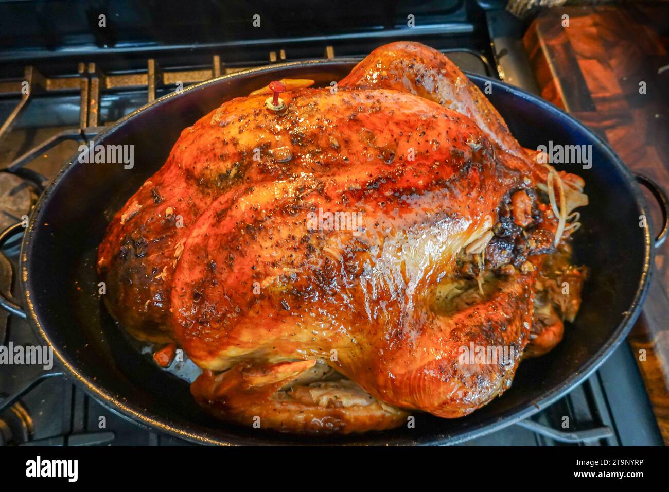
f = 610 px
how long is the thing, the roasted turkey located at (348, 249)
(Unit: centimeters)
That's around 34.2 centimeters.
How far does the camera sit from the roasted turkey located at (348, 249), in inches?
Depth: 16.1 inches.
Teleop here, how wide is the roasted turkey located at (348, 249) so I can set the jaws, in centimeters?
I'd put it at 24.4 centimeters.
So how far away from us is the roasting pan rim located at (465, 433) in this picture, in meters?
The camera is 0.409 meters from the roasting pan rim located at (465, 433).
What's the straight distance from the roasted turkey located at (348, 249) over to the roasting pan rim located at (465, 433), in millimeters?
I get 146 millimeters.
